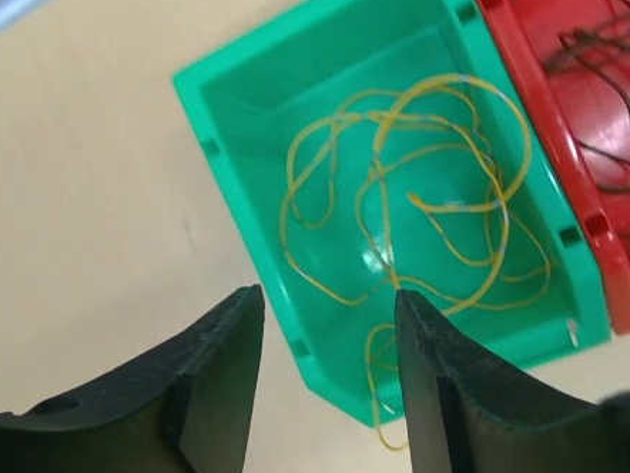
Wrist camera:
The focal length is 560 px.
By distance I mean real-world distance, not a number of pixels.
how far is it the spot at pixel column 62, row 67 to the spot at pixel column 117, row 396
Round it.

31 cm.

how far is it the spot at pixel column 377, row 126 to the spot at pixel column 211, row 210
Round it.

10 cm.

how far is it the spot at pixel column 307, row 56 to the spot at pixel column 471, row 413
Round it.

20 cm.

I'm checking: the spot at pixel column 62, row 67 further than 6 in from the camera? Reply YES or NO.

YES.

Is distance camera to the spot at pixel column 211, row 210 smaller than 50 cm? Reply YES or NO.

YES.

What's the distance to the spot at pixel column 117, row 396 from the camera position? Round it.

8 cm.

